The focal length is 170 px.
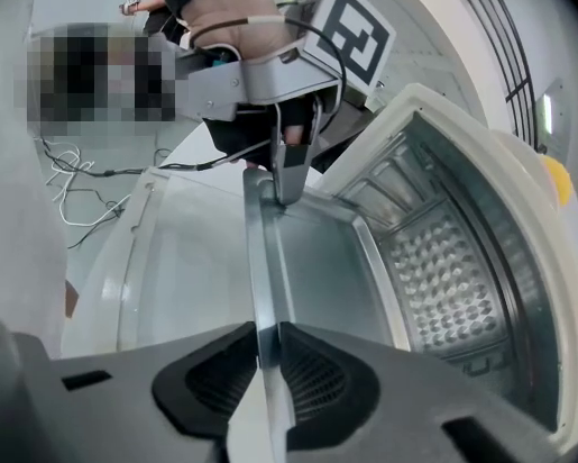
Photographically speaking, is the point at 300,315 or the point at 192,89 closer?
the point at 192,89

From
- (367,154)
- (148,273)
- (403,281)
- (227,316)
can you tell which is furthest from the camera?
(403,281)

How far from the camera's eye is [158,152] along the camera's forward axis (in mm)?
1167

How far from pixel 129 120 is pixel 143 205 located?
2.25 m

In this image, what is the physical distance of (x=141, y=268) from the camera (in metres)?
0.11

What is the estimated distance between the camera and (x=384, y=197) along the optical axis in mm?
270

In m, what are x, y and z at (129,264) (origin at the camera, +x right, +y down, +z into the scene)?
(-0.129, 0.026, 0.101)

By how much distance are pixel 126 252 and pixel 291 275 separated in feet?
0.48

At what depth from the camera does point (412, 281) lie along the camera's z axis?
321 mm

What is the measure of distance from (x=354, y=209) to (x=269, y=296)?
18.4 cm

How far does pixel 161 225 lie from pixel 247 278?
4.51 inches

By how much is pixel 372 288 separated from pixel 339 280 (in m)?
0.06

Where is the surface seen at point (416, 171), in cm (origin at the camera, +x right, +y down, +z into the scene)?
(19.6, -9.2, 22.3)

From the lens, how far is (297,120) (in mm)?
115

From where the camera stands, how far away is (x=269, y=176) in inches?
6.58

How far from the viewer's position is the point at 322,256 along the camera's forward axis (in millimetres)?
178

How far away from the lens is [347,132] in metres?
0.74

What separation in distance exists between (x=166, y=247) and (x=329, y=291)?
17.4cm

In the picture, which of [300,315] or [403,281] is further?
[403,281]

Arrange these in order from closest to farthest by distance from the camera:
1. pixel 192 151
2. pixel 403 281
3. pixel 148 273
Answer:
1. pixel 148 273
2. pixel 192 151
3. pixel 403 281

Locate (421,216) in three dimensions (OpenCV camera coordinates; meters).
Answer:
(0.290, -0.035, 0.326)

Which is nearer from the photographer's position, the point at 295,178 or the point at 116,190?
the point at 295,178

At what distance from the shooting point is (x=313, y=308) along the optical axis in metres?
0.14
